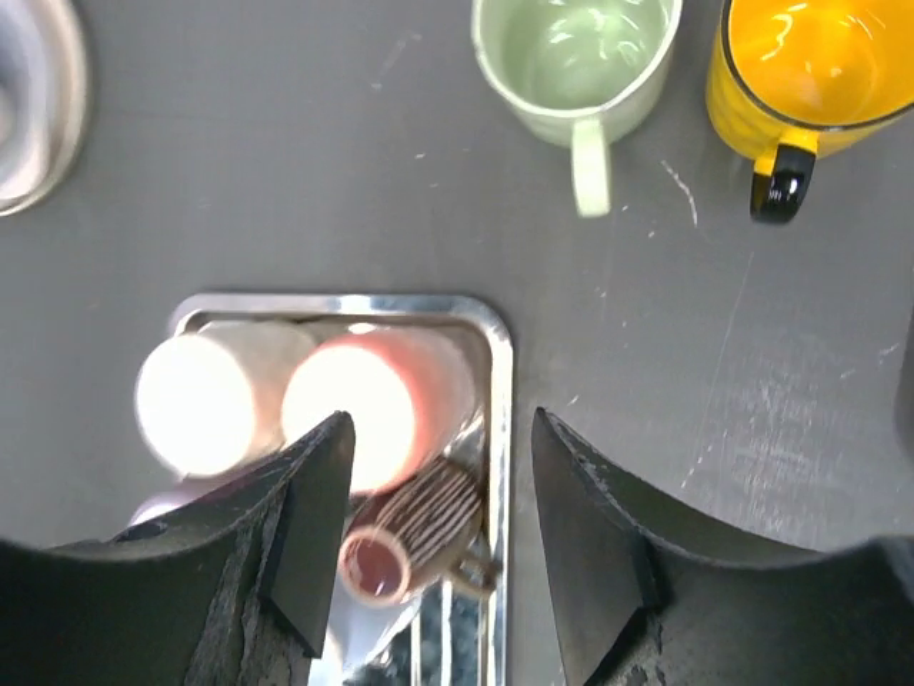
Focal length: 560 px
Input: If my eyes are on the brown ribbed mug seen at (410, 536) and I'm where the camera is, should I glance left or right to spot the black handle seen at (779, 193)?
a) left b) right
Output: b
Input: When the gripper slides sideways to push the black handle seen at (779, 193), which side of the gripper leads, right or left, from the camera's view?
a) left b) right
Output: b
Input: Sweeping your gaze from the left side of the picture, which of the green mug seen at (579, 67) or the brown ribbed mug seen at (410, 536) would you notice later?
a) the brown ribbed mug b) the green mug
Output: b
Input: Which direction, left or right, do you sweep the green mug seen at (579, 67) to get it closer to the gripper, as the camera sees it?
a) left b) right
Output: a
